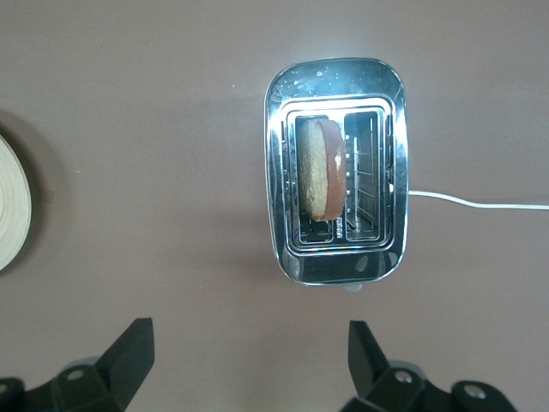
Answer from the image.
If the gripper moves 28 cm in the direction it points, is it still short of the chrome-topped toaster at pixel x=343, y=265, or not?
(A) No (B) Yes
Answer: (A) No
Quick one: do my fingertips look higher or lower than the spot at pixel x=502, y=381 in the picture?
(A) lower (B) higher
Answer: (B) higher
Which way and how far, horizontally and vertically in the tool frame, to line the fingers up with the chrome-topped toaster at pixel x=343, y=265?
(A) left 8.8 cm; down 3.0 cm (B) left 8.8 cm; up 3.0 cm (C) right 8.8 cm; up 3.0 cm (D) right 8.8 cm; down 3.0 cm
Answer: (D) right 8.8 cm; down 3.0 cm
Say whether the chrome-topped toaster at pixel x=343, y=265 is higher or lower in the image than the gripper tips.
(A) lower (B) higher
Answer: (B) higher
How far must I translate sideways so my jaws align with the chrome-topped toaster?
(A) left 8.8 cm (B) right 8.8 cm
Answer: (B) right 8.8 cm
